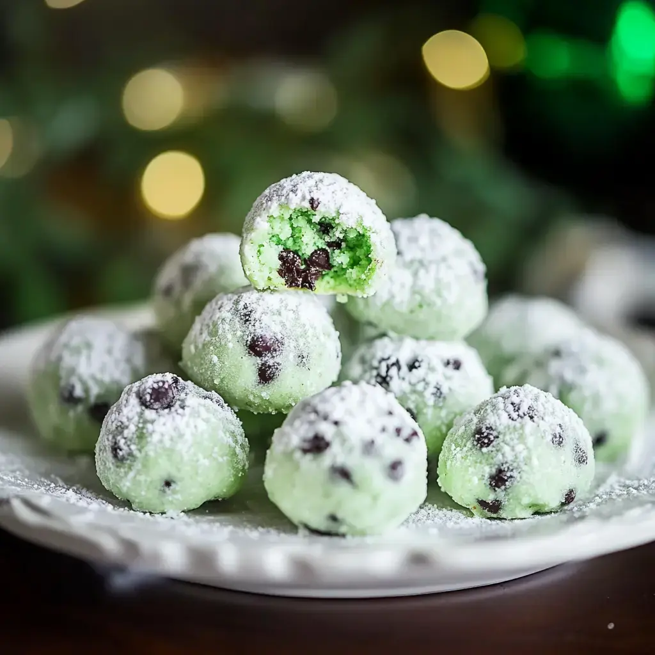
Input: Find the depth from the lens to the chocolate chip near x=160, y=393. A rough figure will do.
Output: The depth is 28 centimetres.
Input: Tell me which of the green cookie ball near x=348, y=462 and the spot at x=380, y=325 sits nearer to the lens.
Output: Closer: the green cookie ball near x=348, y=462
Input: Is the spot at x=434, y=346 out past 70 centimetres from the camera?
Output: No
